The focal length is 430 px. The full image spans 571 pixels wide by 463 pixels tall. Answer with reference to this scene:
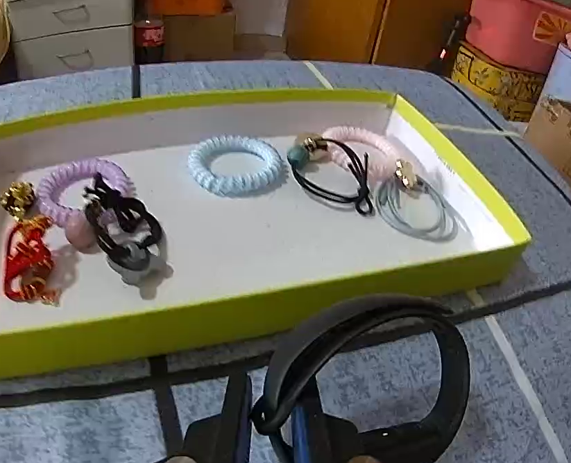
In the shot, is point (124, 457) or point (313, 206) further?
point (313, 206)

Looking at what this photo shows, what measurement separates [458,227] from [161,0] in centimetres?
143.3

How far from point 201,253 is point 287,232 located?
0.145ft

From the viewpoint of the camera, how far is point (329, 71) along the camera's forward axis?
1.219 ft

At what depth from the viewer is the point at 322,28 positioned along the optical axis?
4.280 feet

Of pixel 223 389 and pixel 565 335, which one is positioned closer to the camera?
pixel 223 389

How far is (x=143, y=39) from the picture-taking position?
4.233 ft

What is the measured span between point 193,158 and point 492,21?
0.98m

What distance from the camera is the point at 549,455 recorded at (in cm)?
14.1

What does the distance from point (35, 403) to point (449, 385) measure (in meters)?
0.15

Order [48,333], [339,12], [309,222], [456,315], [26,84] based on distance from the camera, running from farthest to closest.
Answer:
[339,12], [26,84], [309,222], [456,315], [48,333]

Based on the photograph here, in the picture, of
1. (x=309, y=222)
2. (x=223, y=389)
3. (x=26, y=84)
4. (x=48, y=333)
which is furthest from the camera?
(x=26, y=84)

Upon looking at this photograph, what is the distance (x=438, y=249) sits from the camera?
0.22m

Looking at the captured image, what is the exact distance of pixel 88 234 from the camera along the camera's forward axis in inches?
7.17

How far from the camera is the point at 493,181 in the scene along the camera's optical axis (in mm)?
286

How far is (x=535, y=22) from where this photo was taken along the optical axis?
0.80m

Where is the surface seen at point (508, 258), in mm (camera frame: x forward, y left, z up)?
(194, -112, -12)

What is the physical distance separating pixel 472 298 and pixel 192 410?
0.476 ft

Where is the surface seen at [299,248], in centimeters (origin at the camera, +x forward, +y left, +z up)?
(20.5, -0.7, -0.8)

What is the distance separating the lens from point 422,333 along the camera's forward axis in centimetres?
18.0

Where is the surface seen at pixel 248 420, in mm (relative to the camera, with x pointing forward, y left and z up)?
(94, 9, -44)

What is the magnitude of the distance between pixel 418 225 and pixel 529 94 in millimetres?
993
